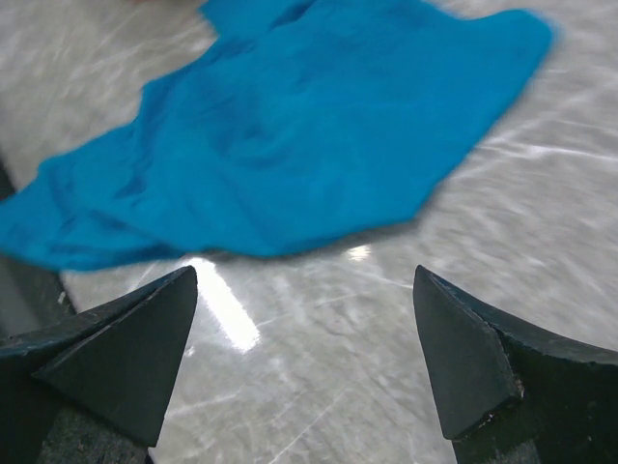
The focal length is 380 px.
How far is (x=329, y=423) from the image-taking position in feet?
0.998

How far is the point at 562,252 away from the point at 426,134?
15.7 centimetres

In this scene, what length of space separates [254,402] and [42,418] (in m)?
0.273

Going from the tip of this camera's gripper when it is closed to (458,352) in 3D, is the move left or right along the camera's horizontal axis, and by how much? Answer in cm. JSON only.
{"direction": "right", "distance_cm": 4.3}

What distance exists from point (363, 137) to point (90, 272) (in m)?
0.302

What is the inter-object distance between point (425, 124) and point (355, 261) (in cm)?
15.0

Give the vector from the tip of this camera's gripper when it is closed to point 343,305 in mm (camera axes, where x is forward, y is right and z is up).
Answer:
(181, 28, -47)

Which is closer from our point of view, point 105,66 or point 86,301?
point 86,301

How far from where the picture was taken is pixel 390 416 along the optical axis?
0.299 metres

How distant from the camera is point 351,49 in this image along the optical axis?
0.399 metres

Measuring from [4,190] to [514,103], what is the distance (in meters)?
0.550

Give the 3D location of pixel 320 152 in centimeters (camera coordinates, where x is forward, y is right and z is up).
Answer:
(36.2, 0.3, 7.4)

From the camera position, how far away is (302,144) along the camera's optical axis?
1.199 ft

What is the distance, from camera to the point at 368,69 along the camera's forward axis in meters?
0.391

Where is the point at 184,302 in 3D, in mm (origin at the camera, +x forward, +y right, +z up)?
(137, -47, -26)

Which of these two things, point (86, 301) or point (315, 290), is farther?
point (86, 301)

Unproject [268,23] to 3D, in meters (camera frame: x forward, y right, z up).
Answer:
(0.430, -0.054, 0.235)

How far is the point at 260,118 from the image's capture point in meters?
0.389

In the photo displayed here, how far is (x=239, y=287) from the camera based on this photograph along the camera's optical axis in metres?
0.349

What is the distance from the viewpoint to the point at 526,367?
6.8 cm

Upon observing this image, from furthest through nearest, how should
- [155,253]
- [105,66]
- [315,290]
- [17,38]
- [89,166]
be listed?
[17,38] > [105,66] > [89,166] > [155,253] > [315,290]

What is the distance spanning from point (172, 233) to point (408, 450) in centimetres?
26.8

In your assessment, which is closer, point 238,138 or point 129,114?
point 238,138

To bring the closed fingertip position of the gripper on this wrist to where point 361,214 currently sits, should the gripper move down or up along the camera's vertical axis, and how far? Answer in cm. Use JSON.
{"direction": "up", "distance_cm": 3.2}

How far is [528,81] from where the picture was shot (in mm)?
360

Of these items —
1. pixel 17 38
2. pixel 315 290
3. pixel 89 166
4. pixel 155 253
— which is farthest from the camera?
pixel 17 38

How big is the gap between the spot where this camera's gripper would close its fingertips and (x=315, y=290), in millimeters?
192
